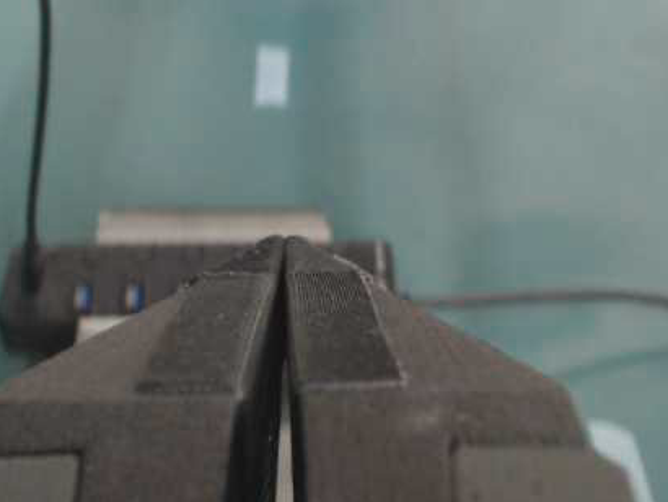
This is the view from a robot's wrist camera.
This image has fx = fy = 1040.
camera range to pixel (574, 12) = 67.6 cm
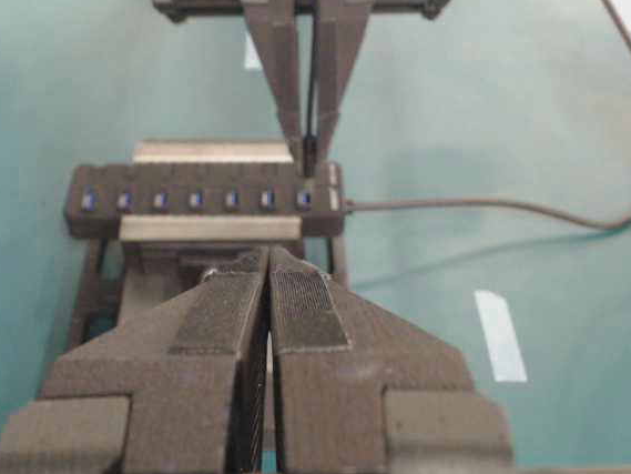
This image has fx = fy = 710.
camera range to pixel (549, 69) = 59.2 cm
